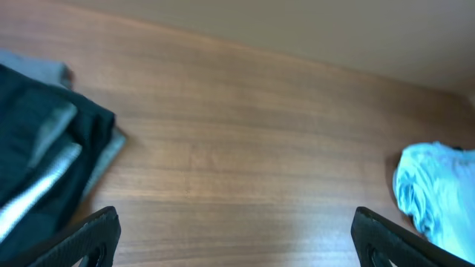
[request] Estimate the sideways and vertical offset of the black garment at pixel 47,218 from the gripper's line of sight.
[reply] 20.7 cm left, then 12.4 cm down
